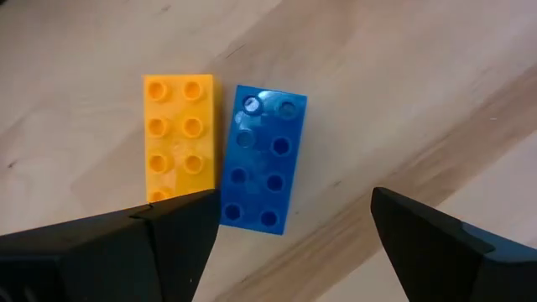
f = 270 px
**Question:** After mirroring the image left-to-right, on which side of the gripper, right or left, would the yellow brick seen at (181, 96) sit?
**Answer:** Right.

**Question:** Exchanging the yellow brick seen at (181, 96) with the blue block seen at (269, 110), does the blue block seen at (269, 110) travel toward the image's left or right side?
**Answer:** Left.

